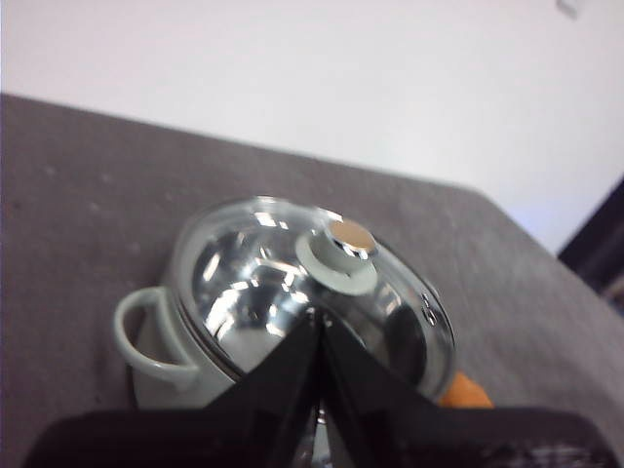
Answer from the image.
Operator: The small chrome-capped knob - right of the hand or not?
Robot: yes
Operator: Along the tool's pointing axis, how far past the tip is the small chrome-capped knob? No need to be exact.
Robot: About 7 in, forward only.
